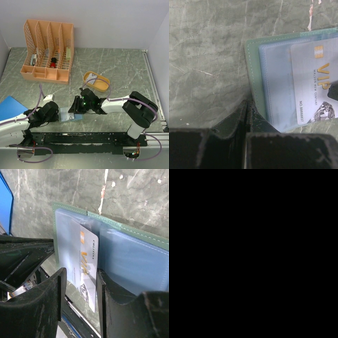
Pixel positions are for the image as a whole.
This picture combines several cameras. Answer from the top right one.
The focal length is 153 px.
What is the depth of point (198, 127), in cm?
14.5
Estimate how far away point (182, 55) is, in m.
0.125
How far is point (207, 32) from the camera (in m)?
0.126
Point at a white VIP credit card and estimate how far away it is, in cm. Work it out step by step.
Location: (317, 77)
Edges: (318, 40), (324, 119)
Span in the image = √((324 - 318)² + (119 - 40)²) = 79 px
True span ≈ 8.4 cm
Distance = focal length × true span / span in the image = 153 × 8.4 / 79 = 16.3 cm
